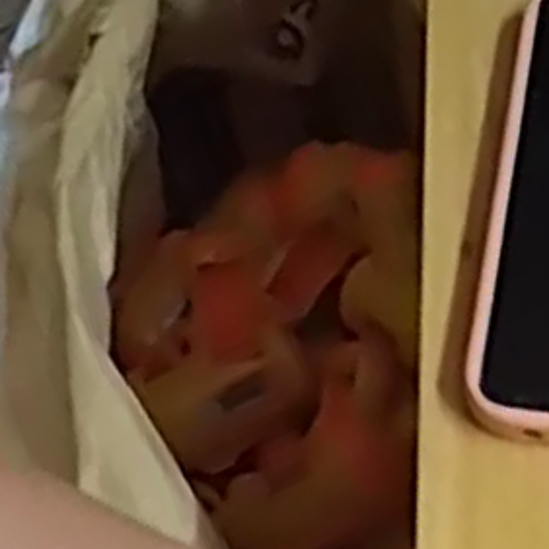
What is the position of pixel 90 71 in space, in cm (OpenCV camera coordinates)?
(-8.1, -9.0, 63.0)

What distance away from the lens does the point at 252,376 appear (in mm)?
827

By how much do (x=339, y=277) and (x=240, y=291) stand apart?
6.1 centimetres

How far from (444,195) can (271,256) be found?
16.69 inches

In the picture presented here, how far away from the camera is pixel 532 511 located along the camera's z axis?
37.6cm

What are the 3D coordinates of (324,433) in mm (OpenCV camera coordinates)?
(30, 94, 843)

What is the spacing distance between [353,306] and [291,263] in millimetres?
47

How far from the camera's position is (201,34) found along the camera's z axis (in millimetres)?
815

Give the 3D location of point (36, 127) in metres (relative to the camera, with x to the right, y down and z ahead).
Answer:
(-0.114, -0.071, 0.691)

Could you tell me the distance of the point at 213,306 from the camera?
867mm

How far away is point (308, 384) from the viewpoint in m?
0.837

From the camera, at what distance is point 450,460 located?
38.6 cm

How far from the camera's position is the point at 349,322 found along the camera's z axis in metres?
0.852

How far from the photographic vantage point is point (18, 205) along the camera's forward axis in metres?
0.678

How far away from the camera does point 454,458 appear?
385 mm

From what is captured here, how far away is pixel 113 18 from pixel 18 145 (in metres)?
0.088

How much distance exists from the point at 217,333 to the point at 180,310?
0.027m
